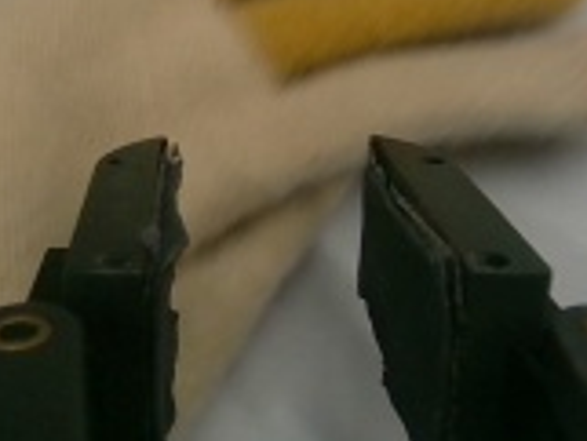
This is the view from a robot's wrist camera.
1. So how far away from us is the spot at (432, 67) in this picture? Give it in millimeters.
130 mm.
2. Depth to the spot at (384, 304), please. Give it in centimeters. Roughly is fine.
9 cm.
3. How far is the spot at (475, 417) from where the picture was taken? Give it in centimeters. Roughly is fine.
8 cm.
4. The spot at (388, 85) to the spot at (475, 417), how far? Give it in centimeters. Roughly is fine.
6 cm.
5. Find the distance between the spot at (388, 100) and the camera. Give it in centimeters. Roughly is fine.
12 cm.
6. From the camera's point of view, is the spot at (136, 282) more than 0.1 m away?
Nope.
